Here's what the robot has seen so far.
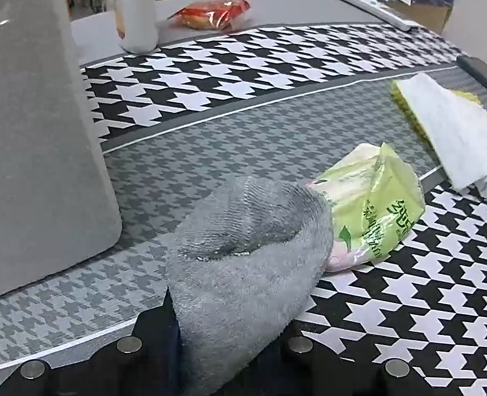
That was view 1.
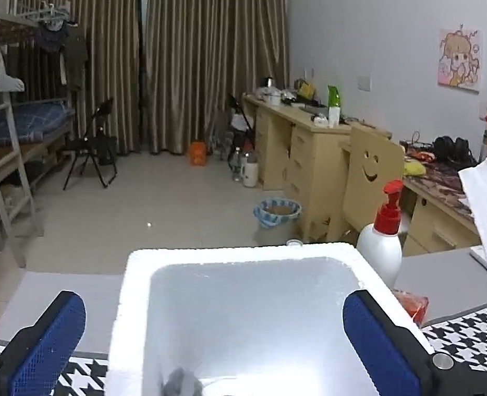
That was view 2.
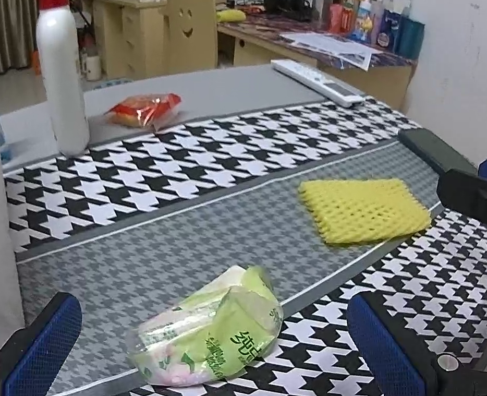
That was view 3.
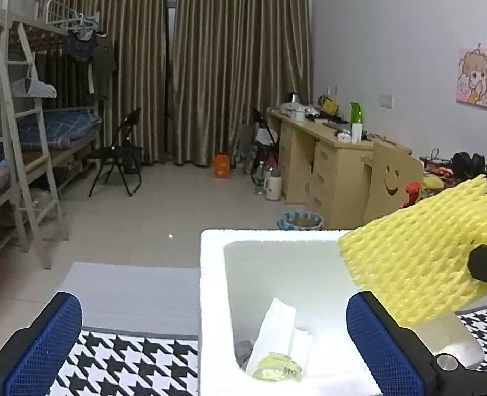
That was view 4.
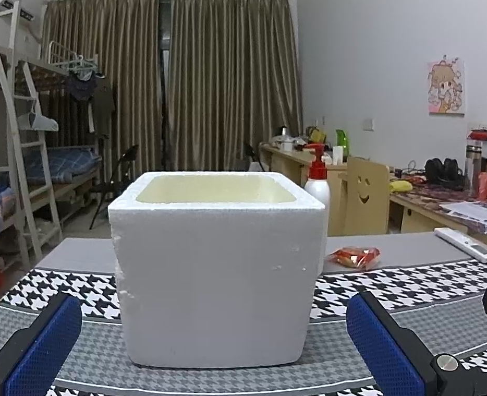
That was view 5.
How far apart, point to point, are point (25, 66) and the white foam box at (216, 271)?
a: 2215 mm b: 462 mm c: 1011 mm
a
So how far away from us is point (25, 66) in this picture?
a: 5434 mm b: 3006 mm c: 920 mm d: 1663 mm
d
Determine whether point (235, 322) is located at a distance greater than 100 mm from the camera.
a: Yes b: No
a
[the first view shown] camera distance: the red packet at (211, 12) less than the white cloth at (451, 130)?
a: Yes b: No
b
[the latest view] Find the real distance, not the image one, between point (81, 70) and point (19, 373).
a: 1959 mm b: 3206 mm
b
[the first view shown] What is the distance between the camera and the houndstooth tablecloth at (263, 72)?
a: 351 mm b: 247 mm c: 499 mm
b
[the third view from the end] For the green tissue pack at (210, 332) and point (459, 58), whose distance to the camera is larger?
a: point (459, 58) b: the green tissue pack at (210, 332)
a
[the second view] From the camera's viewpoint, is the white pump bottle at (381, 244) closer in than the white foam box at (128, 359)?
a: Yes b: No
b
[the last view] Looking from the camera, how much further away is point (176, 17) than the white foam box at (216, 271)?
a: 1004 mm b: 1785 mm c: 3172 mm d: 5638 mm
c
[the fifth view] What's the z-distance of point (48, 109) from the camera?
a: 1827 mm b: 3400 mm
b
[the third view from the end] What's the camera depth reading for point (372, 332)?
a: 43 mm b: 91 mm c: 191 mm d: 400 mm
b
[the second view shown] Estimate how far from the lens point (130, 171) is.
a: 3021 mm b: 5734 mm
a
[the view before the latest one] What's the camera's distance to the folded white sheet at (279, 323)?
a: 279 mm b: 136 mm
a
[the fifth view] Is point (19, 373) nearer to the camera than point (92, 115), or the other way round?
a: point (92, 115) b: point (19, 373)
b
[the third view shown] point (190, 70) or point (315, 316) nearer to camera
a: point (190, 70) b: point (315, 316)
b
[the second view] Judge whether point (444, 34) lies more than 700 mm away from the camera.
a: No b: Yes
b
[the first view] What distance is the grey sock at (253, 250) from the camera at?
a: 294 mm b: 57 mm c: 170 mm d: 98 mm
d
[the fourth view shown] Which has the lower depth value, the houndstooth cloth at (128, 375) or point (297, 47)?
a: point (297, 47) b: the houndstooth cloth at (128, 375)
b
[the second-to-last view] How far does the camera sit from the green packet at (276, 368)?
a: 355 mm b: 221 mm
b
